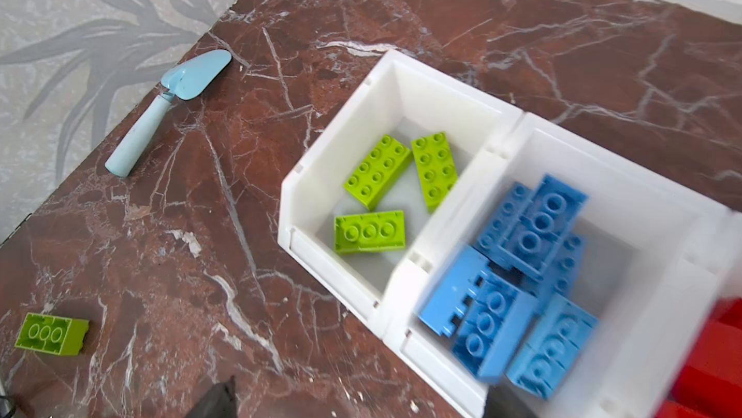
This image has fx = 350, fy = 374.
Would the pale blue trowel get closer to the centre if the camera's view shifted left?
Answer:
yes
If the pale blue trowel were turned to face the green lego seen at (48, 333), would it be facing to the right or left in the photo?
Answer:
left
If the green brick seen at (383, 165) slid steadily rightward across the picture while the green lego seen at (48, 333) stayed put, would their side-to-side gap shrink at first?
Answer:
no
